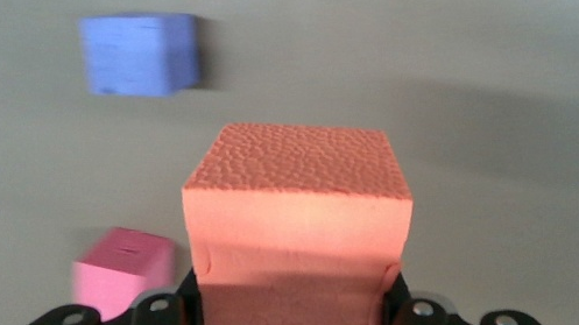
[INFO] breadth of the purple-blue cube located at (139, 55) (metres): 0.06
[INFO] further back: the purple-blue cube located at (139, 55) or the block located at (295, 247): purple-blue cube
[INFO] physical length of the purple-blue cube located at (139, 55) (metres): 0.09
